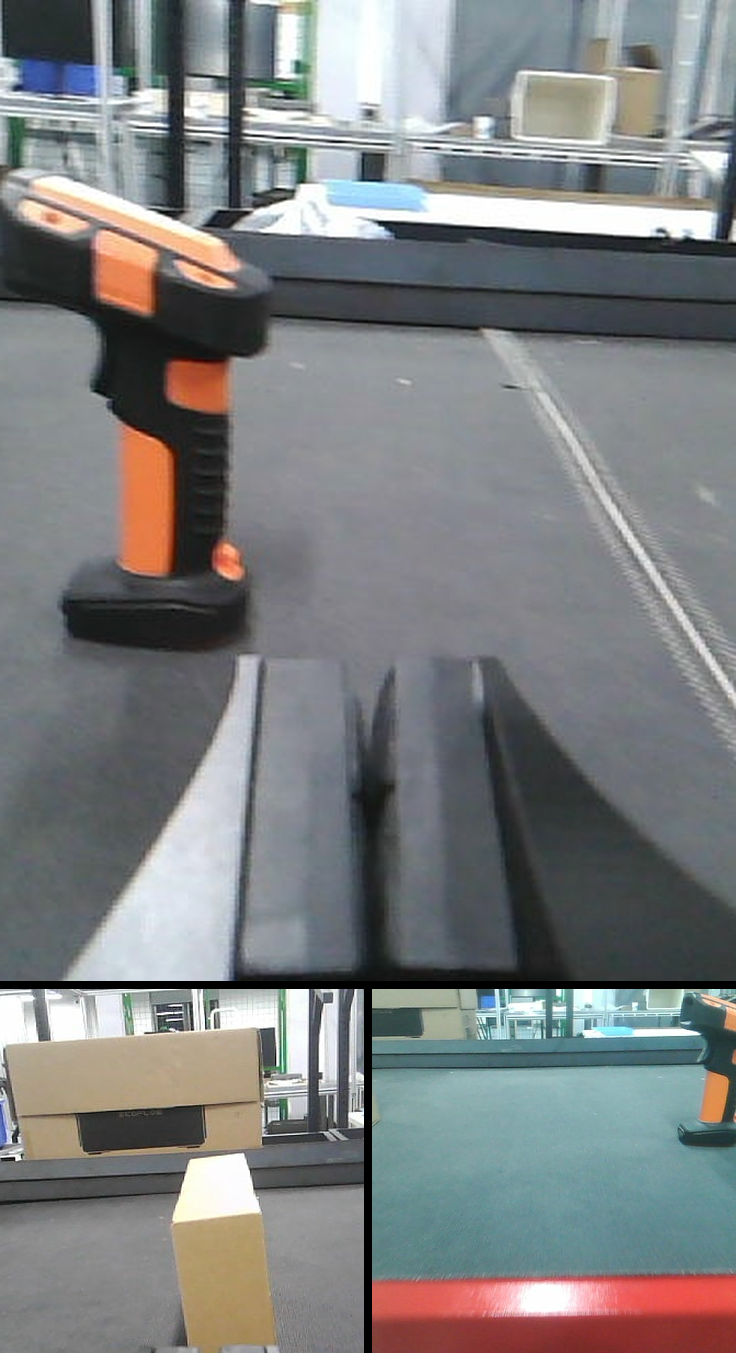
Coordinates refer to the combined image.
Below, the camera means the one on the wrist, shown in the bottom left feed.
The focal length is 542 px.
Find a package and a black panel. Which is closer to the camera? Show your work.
Package: at (223, 1253), depth ≈ 30.5 cm
Black panel: at (142, 1128), depth ≈ 104.7 cm
Compare the depths: 30.5 < 104.7
Answer: package
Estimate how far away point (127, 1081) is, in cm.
101.8
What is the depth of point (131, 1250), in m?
0.743
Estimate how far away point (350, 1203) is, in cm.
87.6
